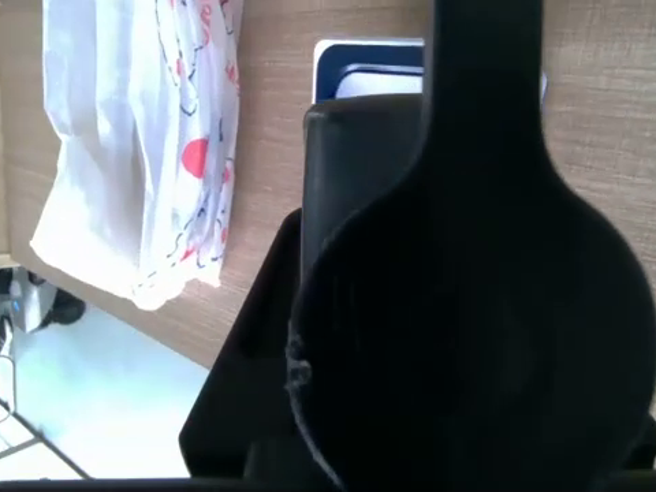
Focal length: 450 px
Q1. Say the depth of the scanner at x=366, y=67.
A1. Somewhere near 201 mm.

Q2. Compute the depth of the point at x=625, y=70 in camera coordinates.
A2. Roughly 196 mm from the viewpoint.

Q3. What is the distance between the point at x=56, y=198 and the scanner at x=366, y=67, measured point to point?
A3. That's roughly 333 mm.

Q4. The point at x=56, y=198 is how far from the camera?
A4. Looks like 406 mm.

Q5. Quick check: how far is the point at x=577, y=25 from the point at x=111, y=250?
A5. It comes to 350 mm.

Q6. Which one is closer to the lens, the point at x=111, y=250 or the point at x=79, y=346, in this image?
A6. It's the point at x=111, y=250.

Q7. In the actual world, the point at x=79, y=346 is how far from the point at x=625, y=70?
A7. I get 2428 mm.

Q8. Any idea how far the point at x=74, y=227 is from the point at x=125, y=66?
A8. Close to 145 mm.

